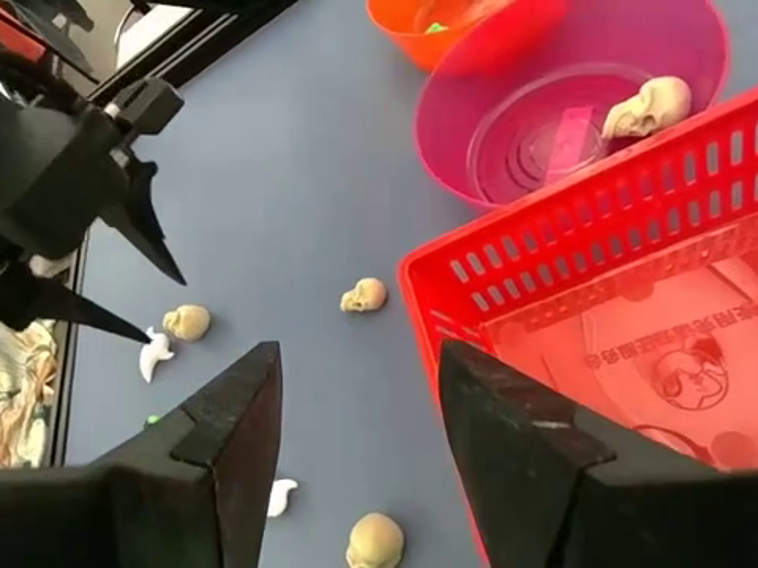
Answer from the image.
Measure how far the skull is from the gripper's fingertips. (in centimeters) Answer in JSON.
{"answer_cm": 18.9}

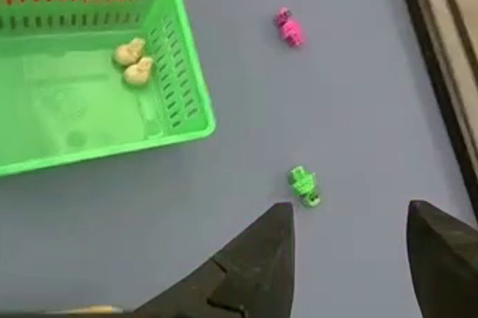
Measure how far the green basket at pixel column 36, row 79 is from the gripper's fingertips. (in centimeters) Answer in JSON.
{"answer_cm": 27.2}

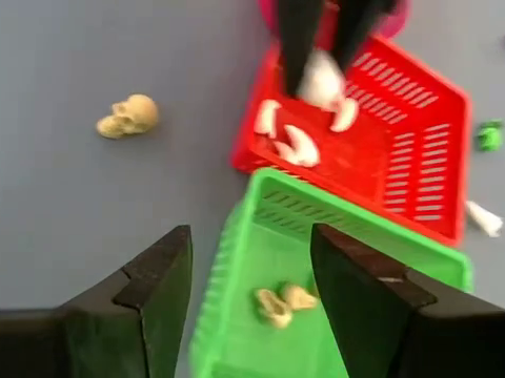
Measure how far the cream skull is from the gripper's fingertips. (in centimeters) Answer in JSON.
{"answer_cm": 11.5}

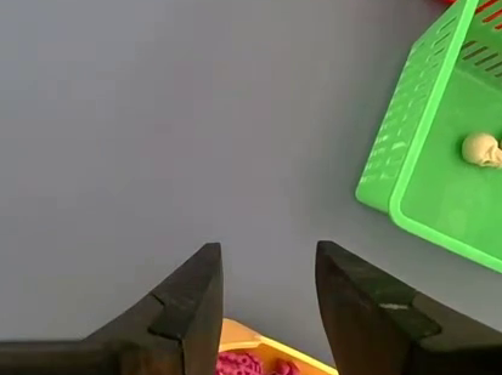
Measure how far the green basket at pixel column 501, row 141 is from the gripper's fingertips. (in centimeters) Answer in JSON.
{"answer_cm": 18.1}

